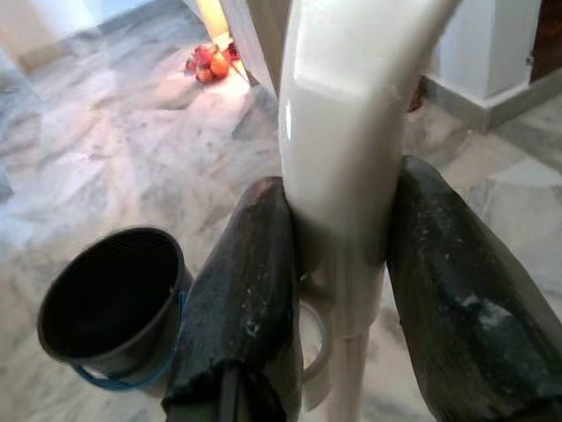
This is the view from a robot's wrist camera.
Operator: Work out how far the spot at pixel (377, 226) is from the camera's viewpoint. Roughly is fine. Tell me briefly.
Robot: Estimated at 0.08 m.
Operator: Tell me the distance from the camera to the spot at pixel (517, 67). Roughly is fine. Tell me briefly.
Robot: The spot at pixel (517, 67) sits about 1.05 m away.
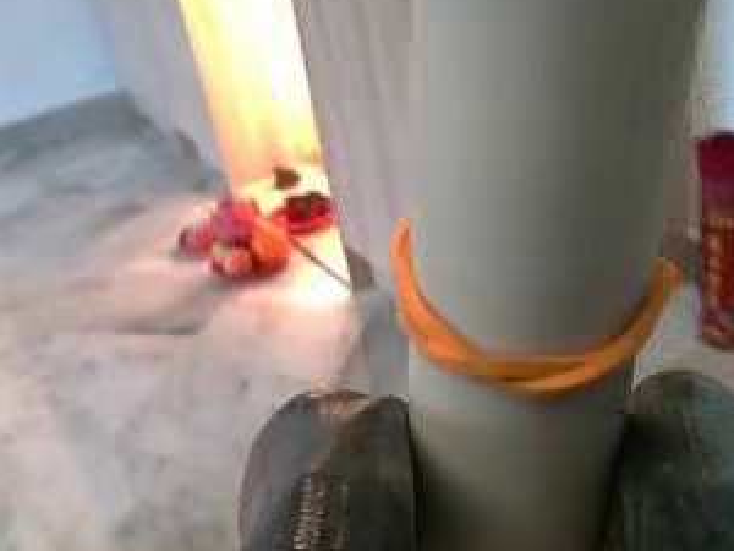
Operator: Work out how far the spot at pixel (466, 123) is from the camera's viewpoint. Roughly is fine. Tell me briefly.
Robot: Estimated at 0.07 m.
Operator: Tell me the distance from the camera to the spot at pixel (639, 99). Roughly is fine. Tell me briefly.
Robot: The spot at pixel (639, 99) sits about 0.07 m away.
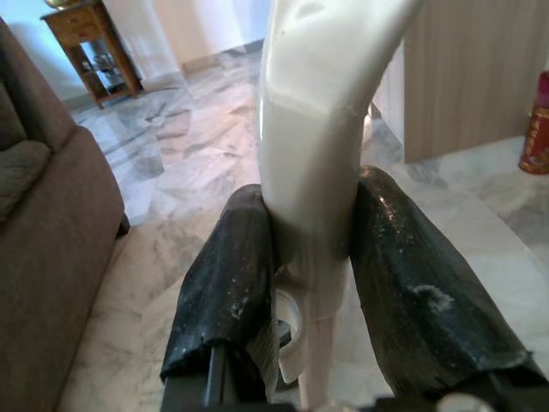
Operator: Work out how far the spot at pixel (29, 73) is from the camera's viewpoint. Roughly is fine. Tell me briefly.
Robot: Estimated at 1.00 m.
Operator: Tell me the distance from the camera to the spot at pixel (147, 330). Roughly is fine. Tell me briefly.
Robot: The spot at pixel (147, 330) sits about 1.03 m away.
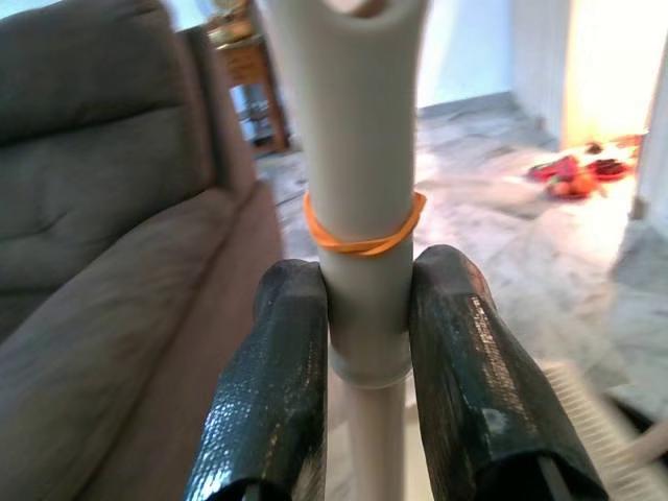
Operator: Work out how far the spot at pixel (167, 209) is from the camera's viewpoint. Roughly is fine. Tell me briefly.
Robot: Estimated at 0.87 m.
Operator: Tell me the distance from the camera to the spot at pixel (367, 201). Roughly is fine. Tell me briefly.
Robot: The spot at pixel (367, 201) sits about 0.07 m away.
